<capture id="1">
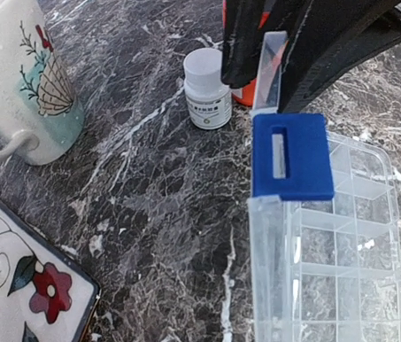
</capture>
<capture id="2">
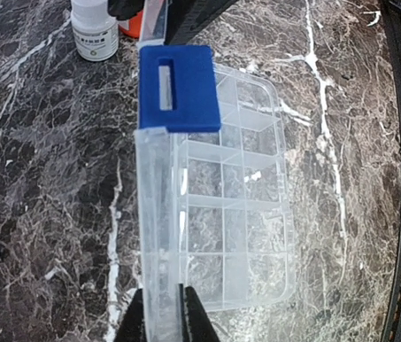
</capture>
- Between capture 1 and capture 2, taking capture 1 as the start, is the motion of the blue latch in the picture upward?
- yes
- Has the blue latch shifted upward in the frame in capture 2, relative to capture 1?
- yes
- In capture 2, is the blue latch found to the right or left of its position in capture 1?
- left
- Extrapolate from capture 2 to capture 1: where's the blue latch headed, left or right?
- right
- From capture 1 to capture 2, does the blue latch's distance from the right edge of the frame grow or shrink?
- grow
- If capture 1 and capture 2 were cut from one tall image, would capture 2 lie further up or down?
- down
